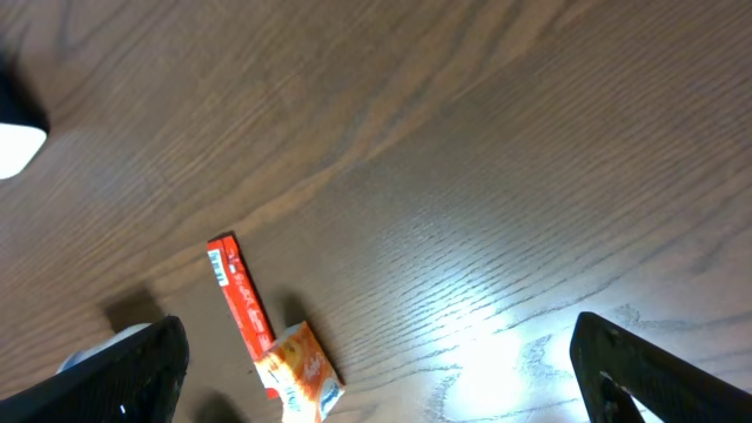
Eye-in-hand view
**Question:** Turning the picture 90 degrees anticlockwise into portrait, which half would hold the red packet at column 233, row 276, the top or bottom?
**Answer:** bottom

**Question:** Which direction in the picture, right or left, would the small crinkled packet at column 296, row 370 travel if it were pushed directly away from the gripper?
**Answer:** left

